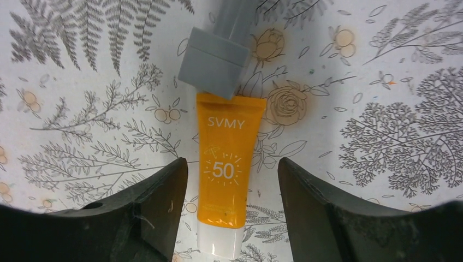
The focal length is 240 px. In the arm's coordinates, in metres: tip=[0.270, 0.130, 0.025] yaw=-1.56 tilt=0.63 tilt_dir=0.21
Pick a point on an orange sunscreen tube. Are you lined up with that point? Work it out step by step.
Orange sunscreen tube: pixel (229, 117)
Where the gripper would land if it went straight down: (233, 159)
Gap right in the picture ≈ -0.003 m
Gap up in the picture ≈ 0.028 m
Picture right, in the arm's axes = (cos(yaw), sin(yaw)) = (cos(-1.56), sin(-1.56)) = (0.011, -1.000)
Picture up, in the arm's axes = (-sin(yaw), cos(yaw)) = (1.000, 0.011)
Move = gap right × picture right + gap up × picture up = -0.003 × (0.011, -1.000) + 0.028 × (1.000, 0.011) = (0.028, 0.003) m
Goal = tip + move = (0.270, 0.130) + (0.028, 0.003) = (0.298, 0.133) m
Length of the move = √(0.028² + 0.003²) = 0.028 m
Lined up (within 0.02 m)? 0.028 ≥ 0.02, so no
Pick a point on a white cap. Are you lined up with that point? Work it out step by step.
White cap: pixel (219, 239)
Where the gripper would land if it went straight down: (233, 159)
Gap right in the picture ≈ -0.011 m
Gap up in the picture ≈ -0.061 m
Picture right, in the arm's axes = (cos(yaw), sin(yaw)) = (cos(-1.56), sin(-1.56)) = (0.011, -1.000)
Picture up, in the arm's axes = (-sin(yaw), cos(yaw)) = (1.000, 0.011)
Move = gap right × picture right + gap up × picture up = -0.011 × (0.011, -1.000) + (-0.061) × (1.000, 0.011) = (-0.061, 0.010) m
Goal = tip + move = (0.270, 0.130) + (-0.061, 0.010) = (0.209, 0.140) m
Length of the move = √((-0.061)² + 0.010²) = 0.062 m
Lined up (within 0.02 m)? 0.062 ≥ 0.02, so no
